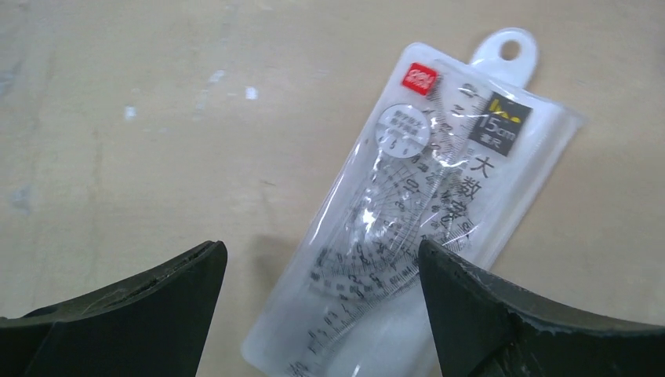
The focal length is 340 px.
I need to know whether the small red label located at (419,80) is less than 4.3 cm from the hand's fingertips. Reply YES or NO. NO
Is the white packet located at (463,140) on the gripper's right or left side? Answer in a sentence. To center on the white packet located at (463,140), the arm must translate right.
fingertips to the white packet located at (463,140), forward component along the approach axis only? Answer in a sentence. In the gripper's forward direction, the gap from the tips to the white packet located at (463,140) measures 0.039 m.
